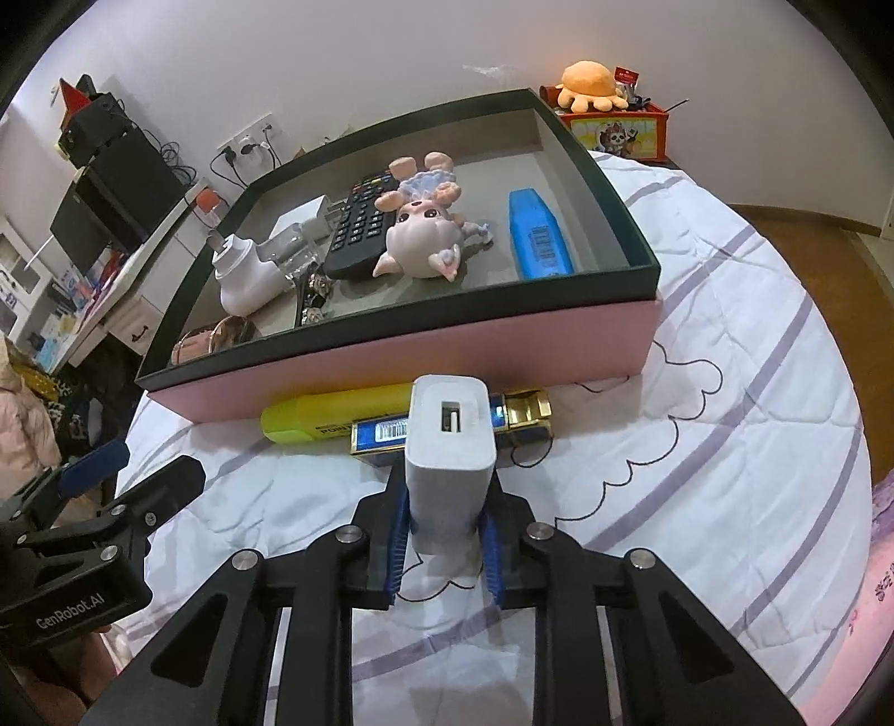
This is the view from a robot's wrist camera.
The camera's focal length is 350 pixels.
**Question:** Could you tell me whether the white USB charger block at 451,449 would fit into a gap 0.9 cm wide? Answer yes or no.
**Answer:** No

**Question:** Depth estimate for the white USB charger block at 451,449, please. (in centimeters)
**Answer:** 8.3 cm

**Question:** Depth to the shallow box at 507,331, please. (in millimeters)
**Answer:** 111 mm

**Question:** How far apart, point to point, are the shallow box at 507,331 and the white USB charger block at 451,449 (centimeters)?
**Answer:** 4.7 cm

